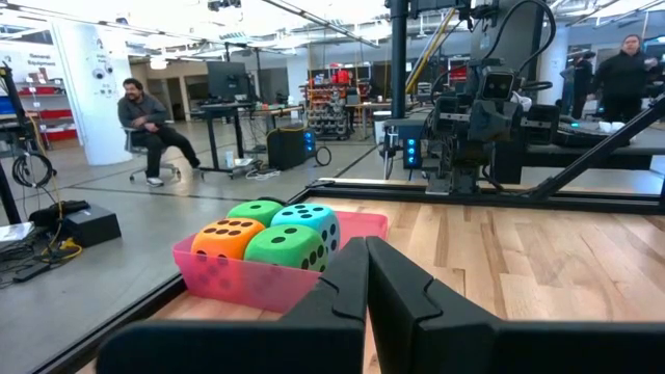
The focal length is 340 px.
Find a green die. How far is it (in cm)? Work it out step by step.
Position in the image: (287, 245)
Opposite edges: (253, 239), (325, 250)
Apparent size = √((325 - 253)² + (250 - 239)²) = 73 px
Physical size ≈ 9.0 cm
Depth = focal length × physical size / apparent size = 340 × 9.0 / 73 = 41.9 cm
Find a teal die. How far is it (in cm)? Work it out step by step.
Position in the image: (315, 216)
Opposite edges: (283, 208), (340, 237)
Apparent size = √((340 - 283)² + (237 - 208)²) = 64 px
Physical size ≈ 9.5 cm
Depth = focal length × physical size / apparent size = 340 × 9.5 / 64 = 50.5 cm
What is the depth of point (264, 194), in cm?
375.8
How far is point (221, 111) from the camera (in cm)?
422.6
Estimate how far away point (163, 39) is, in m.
5.51
